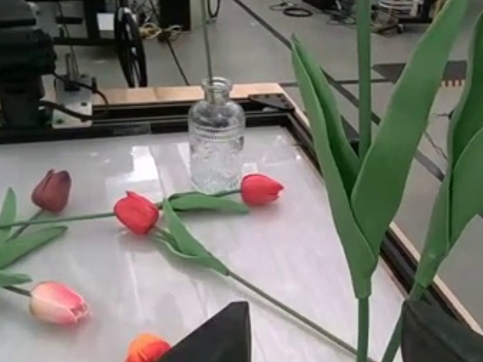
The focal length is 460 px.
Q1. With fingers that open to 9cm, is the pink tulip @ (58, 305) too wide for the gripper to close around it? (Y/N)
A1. N

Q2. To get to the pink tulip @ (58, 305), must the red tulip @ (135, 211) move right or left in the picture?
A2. Left

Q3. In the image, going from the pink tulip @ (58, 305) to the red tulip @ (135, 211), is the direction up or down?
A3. Up

